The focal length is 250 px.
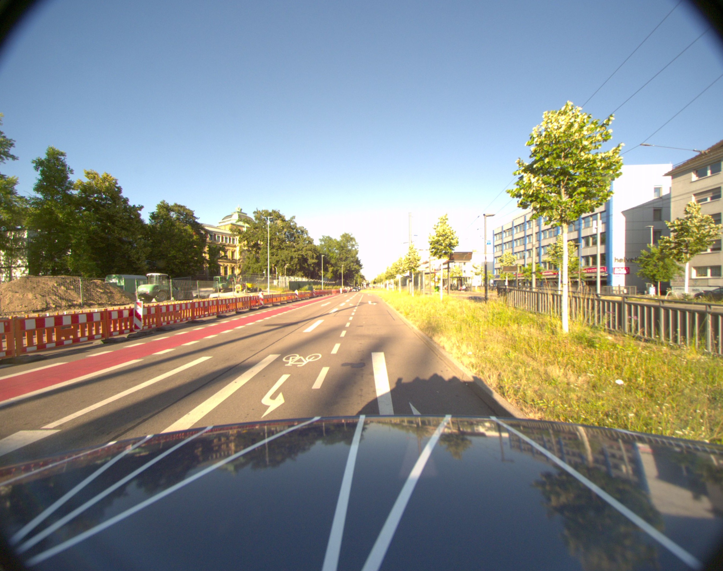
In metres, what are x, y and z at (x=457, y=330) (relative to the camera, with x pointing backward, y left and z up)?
(-7.86, -2.92, -1.30)

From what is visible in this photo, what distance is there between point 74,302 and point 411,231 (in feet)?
92.1

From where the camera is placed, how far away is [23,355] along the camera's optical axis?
635 cm

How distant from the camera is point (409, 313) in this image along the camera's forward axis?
1205 cm

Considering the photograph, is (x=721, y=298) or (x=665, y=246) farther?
(x=665, y=246)

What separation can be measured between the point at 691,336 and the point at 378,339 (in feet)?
20.8

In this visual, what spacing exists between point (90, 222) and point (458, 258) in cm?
4933

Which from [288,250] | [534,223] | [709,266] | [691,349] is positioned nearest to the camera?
[691,349]

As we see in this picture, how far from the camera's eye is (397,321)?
1123 centimetres

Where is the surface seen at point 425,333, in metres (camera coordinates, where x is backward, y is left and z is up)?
(-7.91, -1.96, -1.39)

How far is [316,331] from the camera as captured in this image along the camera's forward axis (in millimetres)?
9584

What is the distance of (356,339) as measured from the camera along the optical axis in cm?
794

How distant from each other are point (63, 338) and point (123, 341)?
221cm

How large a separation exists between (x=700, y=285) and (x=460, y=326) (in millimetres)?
39364

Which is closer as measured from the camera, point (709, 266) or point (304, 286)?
point (709, 266)

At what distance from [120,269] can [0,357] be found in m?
39.2

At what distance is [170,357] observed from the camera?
6.61m

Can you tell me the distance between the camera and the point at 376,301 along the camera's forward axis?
2560 centimetres

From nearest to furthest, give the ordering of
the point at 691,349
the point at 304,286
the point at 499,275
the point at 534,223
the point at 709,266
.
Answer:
the point at 691,349 → the point at 534,223 → the point at 709,266 → the point at 304,286 → the point at 499,275

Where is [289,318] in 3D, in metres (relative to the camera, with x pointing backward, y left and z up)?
(-14.17, 4.09, -1.66)

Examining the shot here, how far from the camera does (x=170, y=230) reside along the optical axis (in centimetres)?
4345

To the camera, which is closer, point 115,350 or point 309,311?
point 115,350

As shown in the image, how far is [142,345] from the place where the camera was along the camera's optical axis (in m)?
8.41
